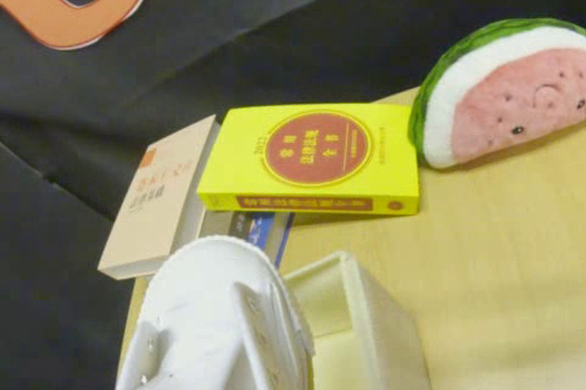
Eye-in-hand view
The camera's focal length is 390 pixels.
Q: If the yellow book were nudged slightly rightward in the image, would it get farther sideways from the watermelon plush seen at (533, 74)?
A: no
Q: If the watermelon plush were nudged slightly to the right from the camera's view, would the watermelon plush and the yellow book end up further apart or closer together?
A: further apart
